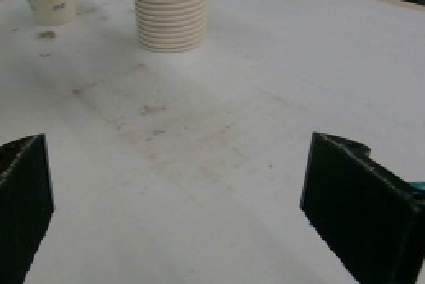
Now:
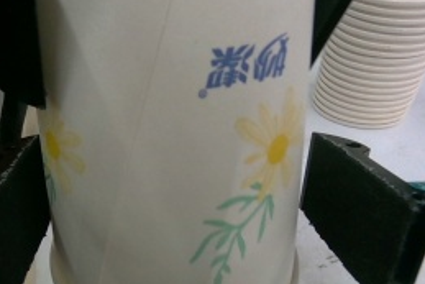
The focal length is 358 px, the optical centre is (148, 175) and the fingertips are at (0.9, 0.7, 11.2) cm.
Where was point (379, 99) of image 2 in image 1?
[180, 24]
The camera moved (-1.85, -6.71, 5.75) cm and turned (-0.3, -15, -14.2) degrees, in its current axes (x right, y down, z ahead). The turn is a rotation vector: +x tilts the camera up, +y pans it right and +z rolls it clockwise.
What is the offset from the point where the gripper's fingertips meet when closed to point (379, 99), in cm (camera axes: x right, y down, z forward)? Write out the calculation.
Match in image 1: (180, 24)
Lens distortion: small
Corrected for the turn = (180, 24) rotated by (0.3, 15, 14.2) degrees = (319, 36)
Disparity in y = 36 - 99 = -63 px
Pixels from centre = 36 - 175 = -139 px
Depth = (focal length * move down - pixels from centre * move ahead) / disparity = (358 * (-6.71) - (-139) * 5.75) / (-63) = (-2402.18 - (-799.25)) / (-63) = -1602.93 / (-63) = 25.4 cm
Right of the camera ~ 16.6 cm
Down from the camera ~ -5.4 cm
Offset = (right, down, depth) - fingertips = (16.6, -5.4, 25.4) - (0.9, 0.7, 11.2) = (15.7, -6.1, 14.2) cm
If I closed now, would that point be between the fingertips? no
